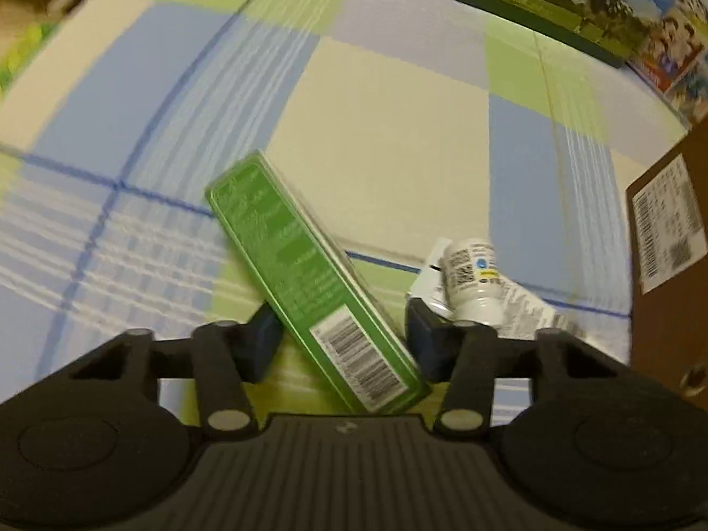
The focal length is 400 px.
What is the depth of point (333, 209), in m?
0.22
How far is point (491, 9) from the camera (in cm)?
38.8
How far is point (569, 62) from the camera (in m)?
0.39
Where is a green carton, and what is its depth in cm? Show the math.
Location: (305, 275)
Opposite edges: (278, 315), (350, 266)
Span in the image = sqrt((350 - 278)^2 + (315 - 266)^2) = 87 px
Real span ≈ 3.3 cm
Depth = focal length * real span / span in the image = 400 * 3.3 / 87 = 15.2 cm
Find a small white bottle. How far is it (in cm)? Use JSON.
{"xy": [471, 275], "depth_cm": 19.1}
